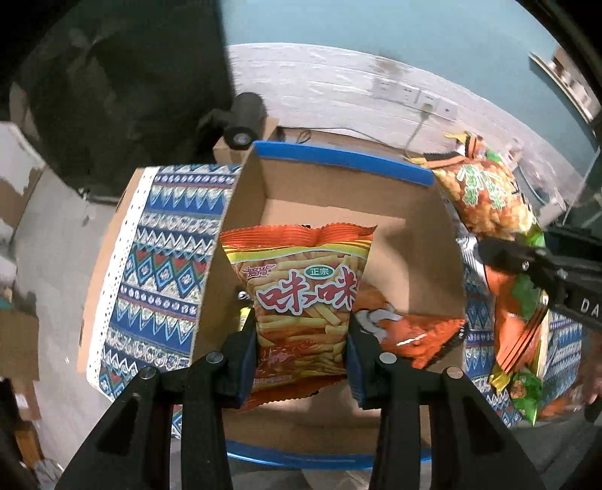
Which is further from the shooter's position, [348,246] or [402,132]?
[402,132]

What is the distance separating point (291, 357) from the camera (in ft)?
0.310

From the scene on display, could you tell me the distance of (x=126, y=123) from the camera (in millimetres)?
322

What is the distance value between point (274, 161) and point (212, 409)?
261 millimetres

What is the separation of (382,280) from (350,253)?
0.205 meters

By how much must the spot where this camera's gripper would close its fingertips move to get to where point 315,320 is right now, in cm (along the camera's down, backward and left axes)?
(-0.6, 3.4, -0.7)

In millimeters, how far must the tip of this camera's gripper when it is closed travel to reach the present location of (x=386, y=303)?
101

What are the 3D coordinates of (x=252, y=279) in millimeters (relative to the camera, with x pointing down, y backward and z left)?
(12, -104, 22)

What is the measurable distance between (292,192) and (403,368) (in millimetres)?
278

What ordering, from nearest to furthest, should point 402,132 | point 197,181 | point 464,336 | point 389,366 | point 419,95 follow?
point 389,366
point 464,336
point 197,181
point 419,95
point 402,132

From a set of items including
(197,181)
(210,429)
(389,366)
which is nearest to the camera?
(210,429)

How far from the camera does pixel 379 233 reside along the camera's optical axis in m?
0.318

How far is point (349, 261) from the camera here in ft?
0.359

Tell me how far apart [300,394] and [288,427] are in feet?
0.507

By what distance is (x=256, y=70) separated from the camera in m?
0.616

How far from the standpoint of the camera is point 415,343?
16.0cm

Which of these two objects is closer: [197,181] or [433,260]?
[433,260]

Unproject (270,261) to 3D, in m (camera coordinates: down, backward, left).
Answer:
(0.003, -0.107, 0.013)

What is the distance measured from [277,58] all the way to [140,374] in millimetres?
865

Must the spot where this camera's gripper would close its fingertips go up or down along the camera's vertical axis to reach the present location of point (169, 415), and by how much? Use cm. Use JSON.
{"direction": "down", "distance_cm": 2.4}

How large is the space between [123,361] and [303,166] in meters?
0.362

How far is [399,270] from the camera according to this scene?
298mm

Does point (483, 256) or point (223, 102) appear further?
point (223, 102)

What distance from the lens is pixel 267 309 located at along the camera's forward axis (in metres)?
0.098

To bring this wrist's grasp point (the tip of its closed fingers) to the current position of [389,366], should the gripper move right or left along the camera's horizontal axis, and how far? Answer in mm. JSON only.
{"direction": "right", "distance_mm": 32}

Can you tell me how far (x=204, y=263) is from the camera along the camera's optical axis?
0.306 metres

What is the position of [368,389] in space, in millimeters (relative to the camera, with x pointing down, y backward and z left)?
(47, -67, -24)
